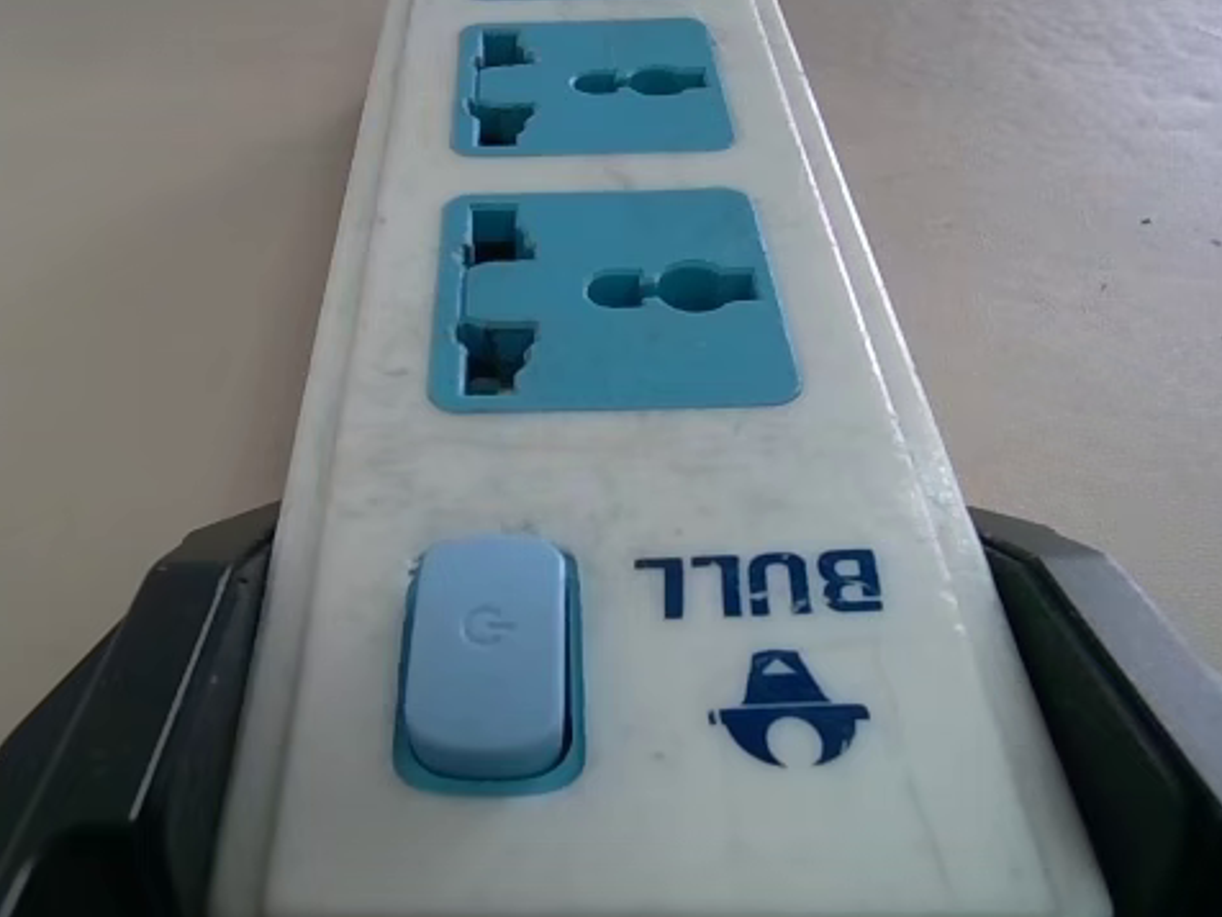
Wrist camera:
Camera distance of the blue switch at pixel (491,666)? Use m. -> 0.068 metres
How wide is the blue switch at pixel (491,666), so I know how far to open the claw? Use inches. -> 0.5 inches
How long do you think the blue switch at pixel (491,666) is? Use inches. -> 0.7 inches
